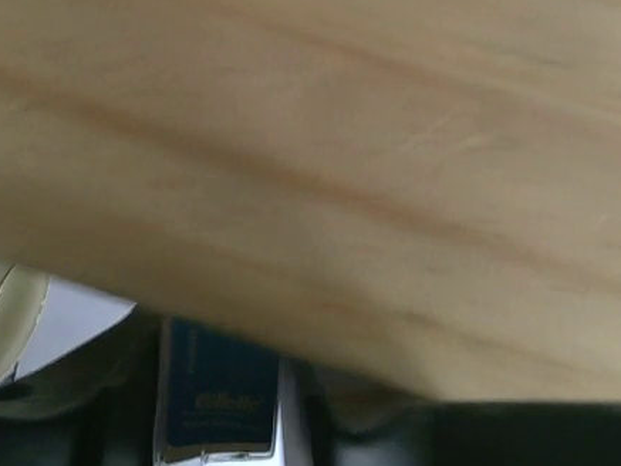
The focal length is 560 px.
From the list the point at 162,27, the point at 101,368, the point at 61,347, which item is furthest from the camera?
the point at 61,347

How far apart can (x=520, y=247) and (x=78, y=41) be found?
0.185 feet

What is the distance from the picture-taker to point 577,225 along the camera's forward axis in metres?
0.066

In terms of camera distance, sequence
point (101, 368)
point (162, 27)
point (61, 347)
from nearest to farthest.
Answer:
1. point (162, 27)
2. point (101, 368)
3. point (61, 347)

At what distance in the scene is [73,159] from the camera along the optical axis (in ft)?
0.208

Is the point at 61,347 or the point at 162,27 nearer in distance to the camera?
the point at 162,27

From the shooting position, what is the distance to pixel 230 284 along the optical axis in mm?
67

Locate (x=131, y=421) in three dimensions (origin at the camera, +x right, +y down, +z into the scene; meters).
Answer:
(-0.031, 0.032, 0.093)

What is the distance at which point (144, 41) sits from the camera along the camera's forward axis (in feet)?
0.201

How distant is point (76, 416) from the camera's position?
6.4 cm

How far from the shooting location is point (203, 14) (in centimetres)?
6.1

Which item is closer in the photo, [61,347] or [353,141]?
[353,141]

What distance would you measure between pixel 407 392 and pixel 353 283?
0.020m

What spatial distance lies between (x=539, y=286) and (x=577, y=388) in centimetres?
1.5

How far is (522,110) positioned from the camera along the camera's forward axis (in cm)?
6.4

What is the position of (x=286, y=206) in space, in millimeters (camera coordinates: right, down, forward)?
(-3, -3, 66)

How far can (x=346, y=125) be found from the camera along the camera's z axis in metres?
0.064

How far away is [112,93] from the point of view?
0.205 feet

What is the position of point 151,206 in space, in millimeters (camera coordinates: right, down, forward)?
(-19, -3, 64)

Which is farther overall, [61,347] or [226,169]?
[61,347]

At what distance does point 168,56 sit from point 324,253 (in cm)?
2.9

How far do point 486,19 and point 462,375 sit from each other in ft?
0.139
